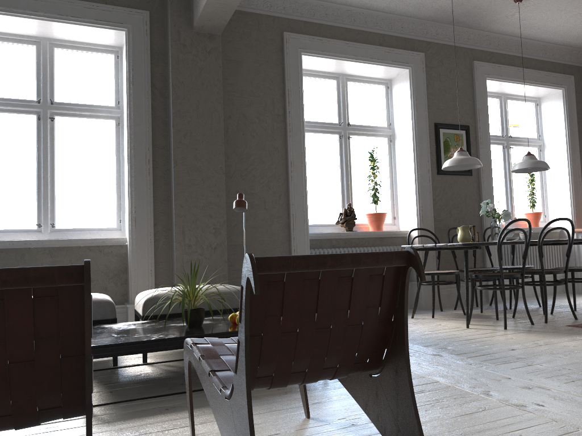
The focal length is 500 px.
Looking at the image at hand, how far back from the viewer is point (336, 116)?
588 cm

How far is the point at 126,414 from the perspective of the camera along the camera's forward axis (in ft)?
7.57

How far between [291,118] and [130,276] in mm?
2188

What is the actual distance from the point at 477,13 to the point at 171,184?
388cm

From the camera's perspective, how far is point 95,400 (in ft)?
8.38

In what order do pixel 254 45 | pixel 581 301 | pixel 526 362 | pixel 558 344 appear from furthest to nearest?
pixel 581 301 > pixel 254 45 > pixel 558 344 > pixel 526 362

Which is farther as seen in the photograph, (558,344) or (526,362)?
(558,344)

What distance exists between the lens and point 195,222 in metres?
4.50

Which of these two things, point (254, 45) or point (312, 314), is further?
point (254, 45)

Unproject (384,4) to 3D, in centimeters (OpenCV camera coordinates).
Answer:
(77, -228, 537)

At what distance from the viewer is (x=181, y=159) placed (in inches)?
177

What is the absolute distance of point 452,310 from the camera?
5463 mm

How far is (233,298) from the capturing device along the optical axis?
12.1ft

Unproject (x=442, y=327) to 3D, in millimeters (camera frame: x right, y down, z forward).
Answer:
(1132, 955, 4394)

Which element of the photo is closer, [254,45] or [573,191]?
[254,45]

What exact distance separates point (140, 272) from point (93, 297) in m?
1.08

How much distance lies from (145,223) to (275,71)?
2.02m

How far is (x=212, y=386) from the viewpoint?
1.61 meters

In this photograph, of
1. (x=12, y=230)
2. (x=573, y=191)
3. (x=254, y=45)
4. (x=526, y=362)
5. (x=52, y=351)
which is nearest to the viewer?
(x=52, y=351)

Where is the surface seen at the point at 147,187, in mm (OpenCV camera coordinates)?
(-1482, -273, 4513)

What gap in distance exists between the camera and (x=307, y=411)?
2151mm

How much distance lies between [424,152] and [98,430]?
4.60m

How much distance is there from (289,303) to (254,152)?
3.75 m
